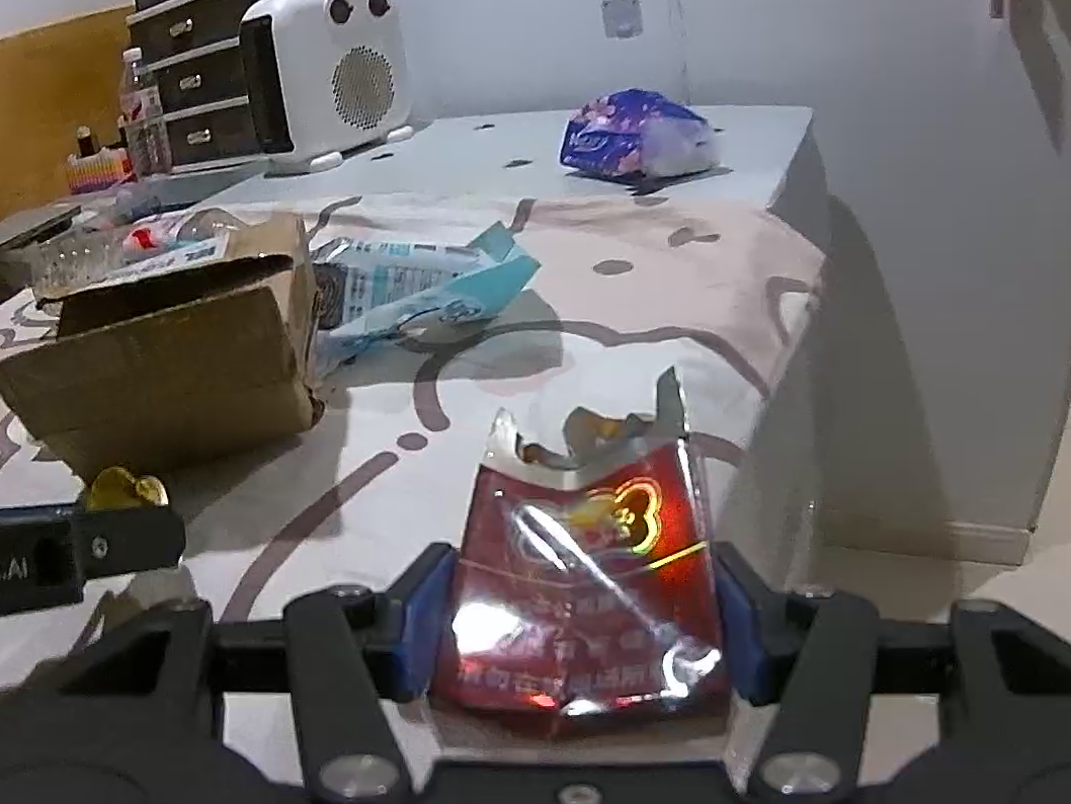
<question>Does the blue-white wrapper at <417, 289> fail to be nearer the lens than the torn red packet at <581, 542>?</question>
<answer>yes</answer>
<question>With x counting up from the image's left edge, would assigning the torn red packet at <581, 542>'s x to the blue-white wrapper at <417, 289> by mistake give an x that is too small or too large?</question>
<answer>too large</answer>
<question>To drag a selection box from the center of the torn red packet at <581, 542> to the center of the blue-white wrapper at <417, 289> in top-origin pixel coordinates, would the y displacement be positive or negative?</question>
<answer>negative</answer>
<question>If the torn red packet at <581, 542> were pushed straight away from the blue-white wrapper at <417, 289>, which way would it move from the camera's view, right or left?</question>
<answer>right</answer>
